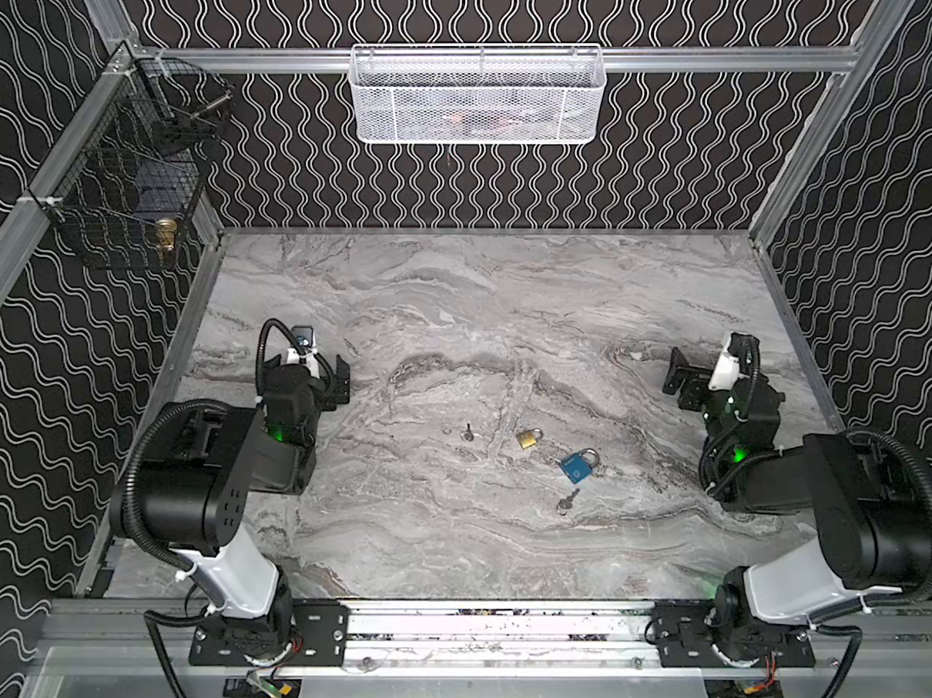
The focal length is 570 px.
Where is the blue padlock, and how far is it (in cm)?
(580, 466), 89.9 cm
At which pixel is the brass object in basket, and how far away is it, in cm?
(165, 225), 82.6 cm
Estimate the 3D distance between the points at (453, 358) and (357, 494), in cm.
28.4
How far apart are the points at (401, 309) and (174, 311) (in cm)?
44.6
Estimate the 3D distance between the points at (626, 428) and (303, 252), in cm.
71.7
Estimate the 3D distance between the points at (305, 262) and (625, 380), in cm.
66.1
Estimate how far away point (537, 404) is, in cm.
97.4
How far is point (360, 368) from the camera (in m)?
1.016
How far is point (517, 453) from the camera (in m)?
0.921
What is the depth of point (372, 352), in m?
1.038
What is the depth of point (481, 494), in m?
0.879
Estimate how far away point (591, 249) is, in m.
1.199
